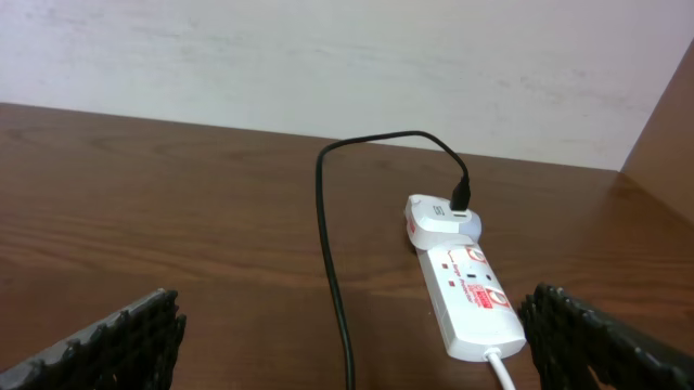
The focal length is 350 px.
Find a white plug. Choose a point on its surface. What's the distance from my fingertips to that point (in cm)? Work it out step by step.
Where the fingertips would meet: at (342, 322), depth ≈ 9.5 cm
White plug: at (480, 325), depth ≈ 27.1 cm
Ahead = object depth − fingertip depth = 27.1 − 9.5 = 17.6 cm
Right of the fingertips ≈ 10.6 cm
Down from the fingertips ≈ 6.8 cm
Straight-line distance = √(ahead² + right² + down²) = √(17.6² + 10.6² + 6.8²) = 21.6 cm
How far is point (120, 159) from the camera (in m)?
0.47
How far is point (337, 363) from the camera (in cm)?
25.7
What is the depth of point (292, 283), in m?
0.32
